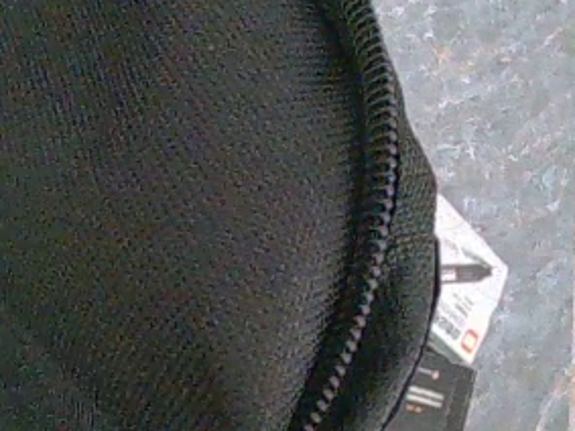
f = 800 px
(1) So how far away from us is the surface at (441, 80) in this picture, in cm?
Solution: 61.7 centimetres from the camera.
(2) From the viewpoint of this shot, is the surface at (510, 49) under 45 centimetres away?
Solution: no
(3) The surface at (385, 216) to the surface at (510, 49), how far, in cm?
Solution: 62.3 centimetres or so.
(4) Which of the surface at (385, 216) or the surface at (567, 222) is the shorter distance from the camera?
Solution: It looks like the surface at (385, 216) is nearer.
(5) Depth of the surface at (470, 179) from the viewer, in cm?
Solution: Roughly 64.8 centimetres.
